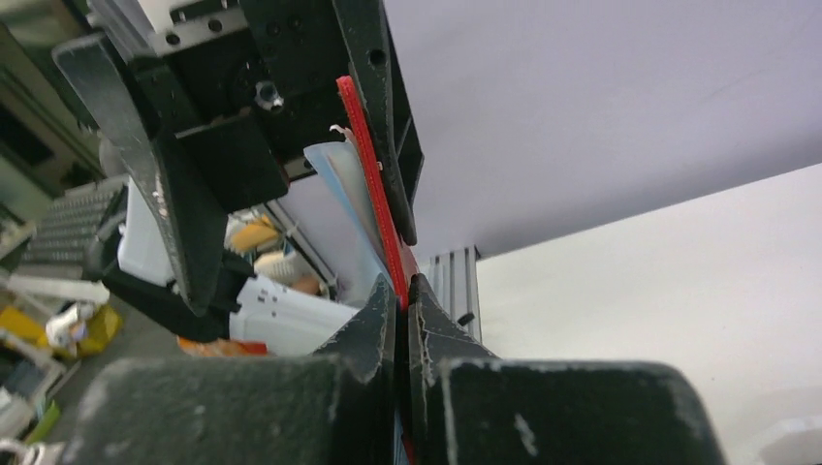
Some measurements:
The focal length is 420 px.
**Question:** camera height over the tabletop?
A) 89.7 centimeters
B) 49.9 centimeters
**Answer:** B)

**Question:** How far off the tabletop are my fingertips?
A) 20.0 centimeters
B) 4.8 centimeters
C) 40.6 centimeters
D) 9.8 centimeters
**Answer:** C)

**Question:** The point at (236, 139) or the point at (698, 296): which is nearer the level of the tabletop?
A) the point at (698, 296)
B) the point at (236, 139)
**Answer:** A)

